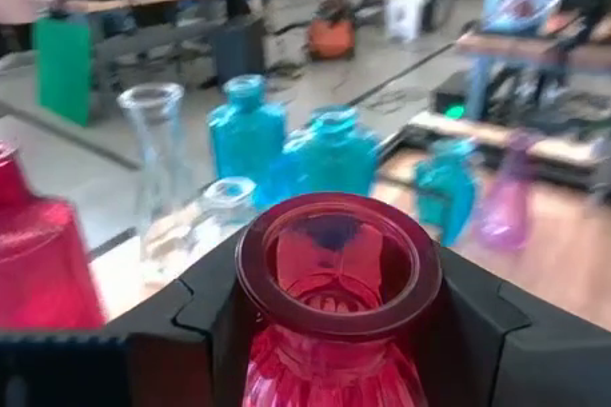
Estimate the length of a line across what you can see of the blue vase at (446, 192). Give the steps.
Real size: about 7.0 cm
Endpoints: (418, 194), (477, 191)
Apparent size = sqrt((477 - 418)^2 + (194 - 191)^2) = 59 px
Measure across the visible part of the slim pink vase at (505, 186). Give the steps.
Real size: about 14.3 cm
Endpoints: (500, 249), (511, 134)
Apparent size = sqrt((511 - 500)^2 + (249 - 134)^2) = 116 px
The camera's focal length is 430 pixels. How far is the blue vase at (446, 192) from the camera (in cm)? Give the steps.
Depth = focal length * real size / apparent size = 430 * 7.0 / 59 = 51.0 cm
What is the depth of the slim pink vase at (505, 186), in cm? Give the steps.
Depth = focal length * real size / apparent size = 430 * 14.3 / 116 = 53.0 cm
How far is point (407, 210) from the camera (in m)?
0.630
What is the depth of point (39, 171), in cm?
260.9
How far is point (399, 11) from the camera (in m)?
5.212
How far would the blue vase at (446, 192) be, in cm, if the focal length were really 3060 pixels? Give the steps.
Depth = focal length * real size / apparent size = 3060 * 7.0 / 59 = 363.1 cm
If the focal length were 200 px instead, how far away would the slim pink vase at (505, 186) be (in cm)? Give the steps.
Depth = focal length * real size / apparent size = 200 * 14.3 / 116 = 24.7 cm
